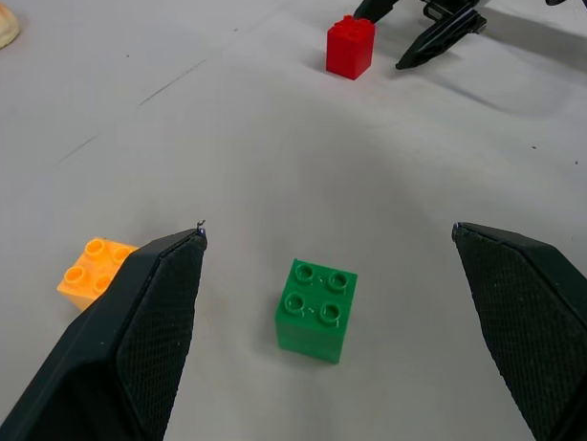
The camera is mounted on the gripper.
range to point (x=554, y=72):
0.33 metres
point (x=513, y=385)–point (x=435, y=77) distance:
0.30 metres
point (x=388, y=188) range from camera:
0.25 metres
